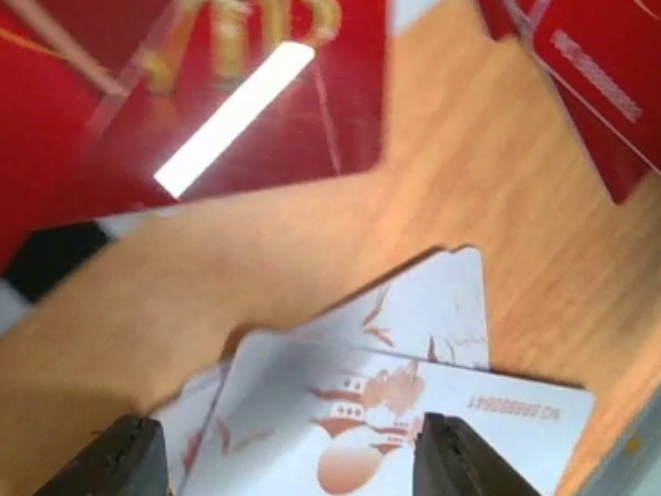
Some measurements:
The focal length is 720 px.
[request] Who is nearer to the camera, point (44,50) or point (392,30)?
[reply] point (44,50)
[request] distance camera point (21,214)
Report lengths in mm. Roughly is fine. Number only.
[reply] 78
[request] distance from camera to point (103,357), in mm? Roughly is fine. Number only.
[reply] 89
